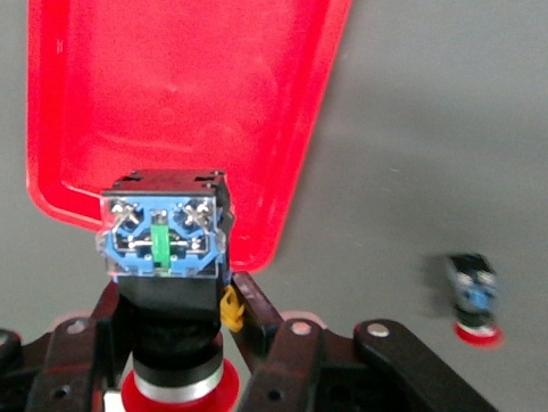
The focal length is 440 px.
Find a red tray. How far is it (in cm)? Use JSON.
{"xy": [190, 2], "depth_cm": 38.0}
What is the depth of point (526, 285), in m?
0.412
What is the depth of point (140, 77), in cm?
41.6
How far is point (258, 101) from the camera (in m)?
0.400
